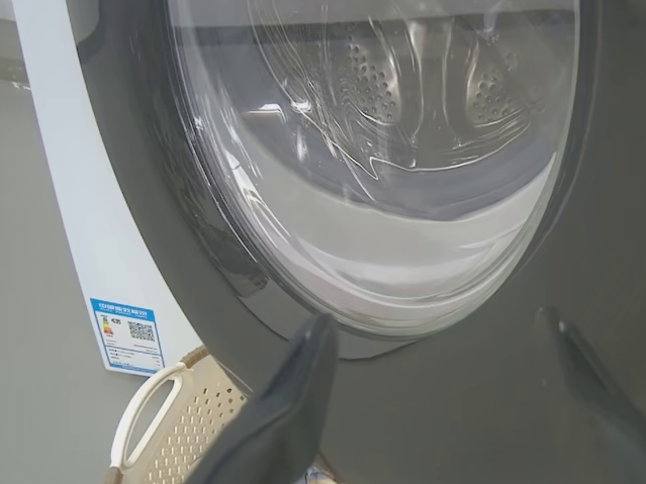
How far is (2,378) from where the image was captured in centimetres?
64.6

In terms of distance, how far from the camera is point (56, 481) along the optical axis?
0.548m

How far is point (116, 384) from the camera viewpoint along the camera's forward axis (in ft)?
2.111

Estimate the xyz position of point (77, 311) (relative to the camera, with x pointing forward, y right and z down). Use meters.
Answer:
(0.735, -0.308, 0.091)

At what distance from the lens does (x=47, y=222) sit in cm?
88.4

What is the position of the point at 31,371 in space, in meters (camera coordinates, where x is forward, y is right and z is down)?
(0.656, -0.323, 0.148)

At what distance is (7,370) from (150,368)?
0.534 ft

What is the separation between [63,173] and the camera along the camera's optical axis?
49.1 cm

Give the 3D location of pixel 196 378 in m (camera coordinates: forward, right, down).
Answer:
(0.519, -0.116, 0.131)

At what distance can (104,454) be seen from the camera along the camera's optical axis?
1.876 feet

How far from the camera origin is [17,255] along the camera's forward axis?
2.701 ft

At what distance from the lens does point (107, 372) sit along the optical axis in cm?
65.7

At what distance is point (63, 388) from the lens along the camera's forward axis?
0.636 metres
